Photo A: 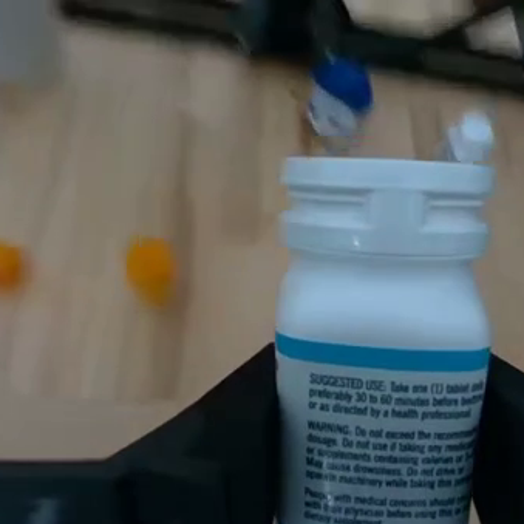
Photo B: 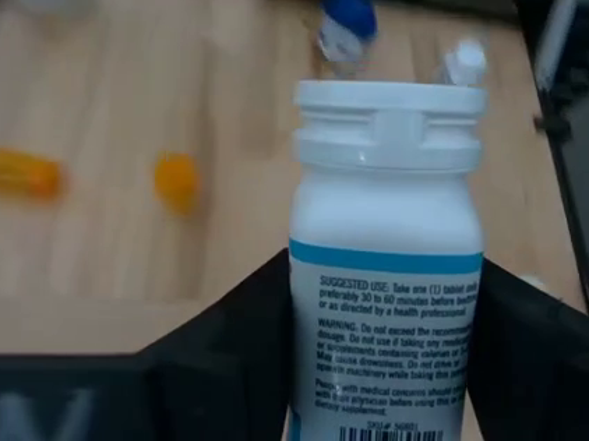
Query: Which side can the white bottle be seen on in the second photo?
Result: right
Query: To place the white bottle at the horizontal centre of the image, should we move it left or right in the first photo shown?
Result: left
